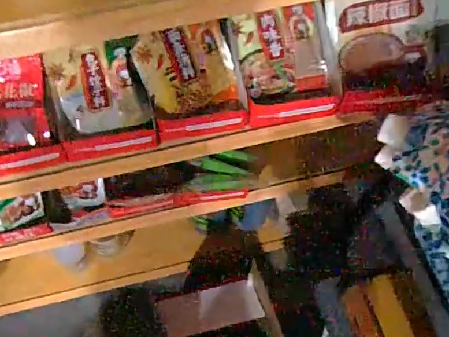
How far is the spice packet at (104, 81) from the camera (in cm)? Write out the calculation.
Endpoints: (51, 96), (140, 80)
Physical size ≈ 14.8 cm
Size in pixels = √((140 - 51)² + (96 - 80)²) = 90 px
Focal length ≈ 450 px
Distance = focal length · physical size / size in pixels = 450 · 14.8 / 90 = 74.0 cm
